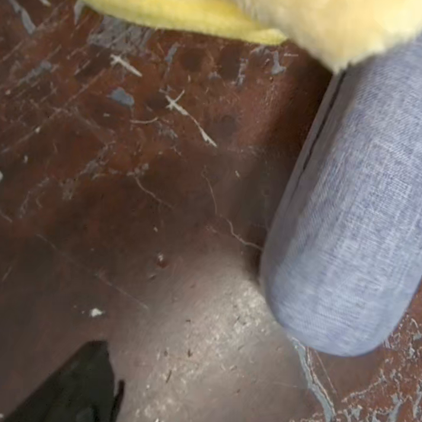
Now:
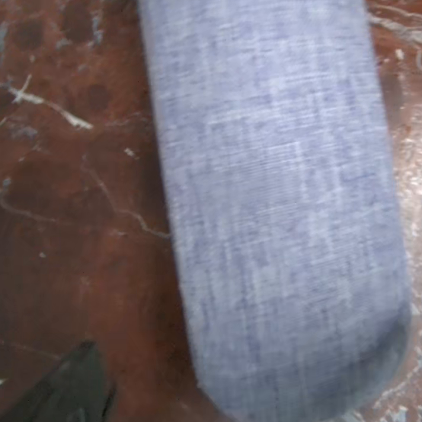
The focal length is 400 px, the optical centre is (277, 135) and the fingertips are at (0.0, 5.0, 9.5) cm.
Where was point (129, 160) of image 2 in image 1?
[235, 180]
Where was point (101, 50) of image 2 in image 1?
[240, 90]
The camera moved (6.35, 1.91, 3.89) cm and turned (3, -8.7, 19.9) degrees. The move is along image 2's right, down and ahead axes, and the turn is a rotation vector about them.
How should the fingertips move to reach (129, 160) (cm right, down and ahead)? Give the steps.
In image 1: (235, 180)
Lens distortion: small
Corrected for the turn = (235, 180) rotated by (-3, 8.7, -19.9) degrees = (316, 202)
Disparity in x = 316 − 129 = 187 px
Pixels from centre = 316 − 277 = 39 px
Depth = (focal length × move right − pixels from centre × move ahead) / disparity = (400 × 6.35 − 39 × 3.89) / 187 = (2540 − 151.71) / 187 = 2388.29 / 187 = 12.8 cm
Right of the camera = (x − centre x) × depth / focal length = (129 − 277) × 12.8 / 400 = -4.7 cm
Down from the camera = (y − centre y) × depth / focal length = (160 − 135) × 12.8 / 400 = 0.8 cm
From the fingertips = (right, down, depth) − fingertips = (-4.7, 0.8, 12.8) − (0.0, 5.0, 9.5) = (-4.7, -4.2, 3.3) cm
Between the fingers? no
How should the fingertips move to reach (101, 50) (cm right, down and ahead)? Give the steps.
In image 1: (240, 90)
Lens distortion: small
Corrected for the turn = (240, 90) rotated by (-3, 8.7, -19.9) degrees = (290, 116)
Disparity in x = 290 − 101 = 189 px
Pixels from centre = 290 − 277 = 13 px
Depth = (focal length × move right − pixels from centre × move ahead) / disparity = (400 × 6.35 − 13 × 3.89) / 189 = (2540 − 50.57) / 189 = 2489.43 / 189 = 13.2 cm
Right of the camera = (x − centre x) × depth / focal length = (101 − 277) × 13.2 / 400 = -5.8 cm
Down from the camera = (y − centre y) × depth / focal length = (50 − 135) × 13.2 / 400 = -2.8 cm
From the fingertips = (right, down, depth) − fingertips = (-5.8, -2.8, 13.2) − (0.0, 5.0, 9.5) = (-5.8, -7.8, 3.7) cm
Between the fingers? no
